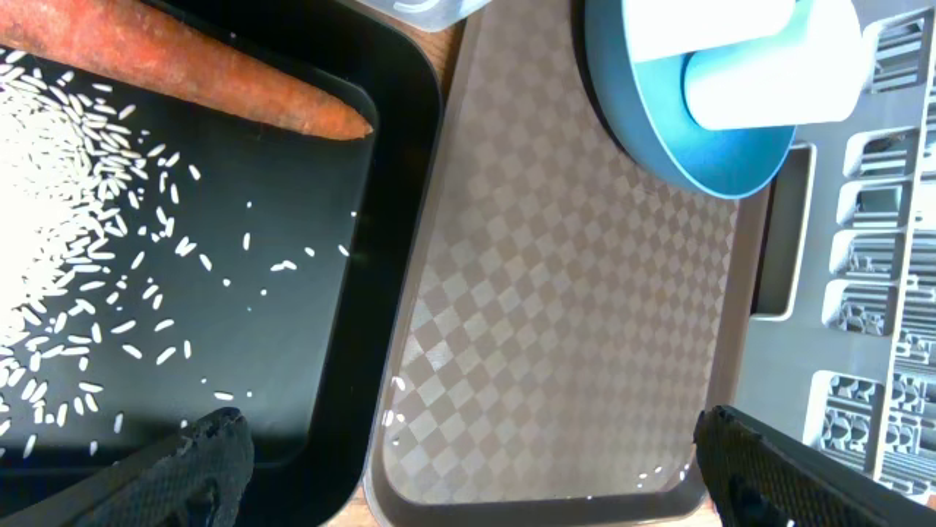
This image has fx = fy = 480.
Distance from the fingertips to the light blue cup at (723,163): 0.309 m.
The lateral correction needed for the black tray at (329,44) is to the left.
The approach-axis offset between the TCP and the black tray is 0.129 m.
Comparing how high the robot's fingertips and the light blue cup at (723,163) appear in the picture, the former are lower.
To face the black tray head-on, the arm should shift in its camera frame up.
